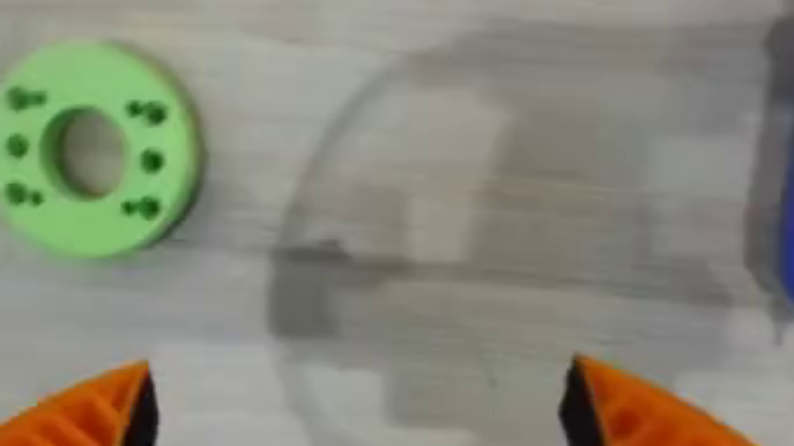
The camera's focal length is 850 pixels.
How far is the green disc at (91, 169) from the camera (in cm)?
34.6
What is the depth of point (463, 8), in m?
0.35
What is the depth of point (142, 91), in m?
0.34
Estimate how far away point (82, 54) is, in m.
0.34
